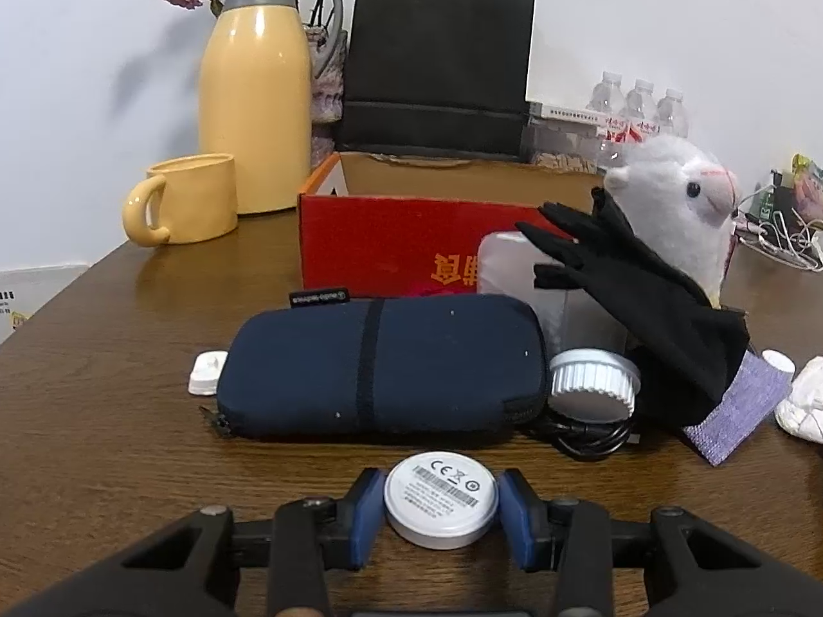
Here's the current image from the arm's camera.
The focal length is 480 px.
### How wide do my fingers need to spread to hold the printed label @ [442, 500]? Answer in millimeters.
22mm.

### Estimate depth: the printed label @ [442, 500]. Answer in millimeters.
144mm.

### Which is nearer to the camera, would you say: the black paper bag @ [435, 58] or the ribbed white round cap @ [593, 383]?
The ribbed white round cap.

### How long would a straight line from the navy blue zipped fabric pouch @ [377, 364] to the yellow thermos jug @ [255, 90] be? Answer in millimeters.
417mm.

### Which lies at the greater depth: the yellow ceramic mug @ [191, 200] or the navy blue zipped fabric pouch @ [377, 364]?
The yellow ceramic mug.

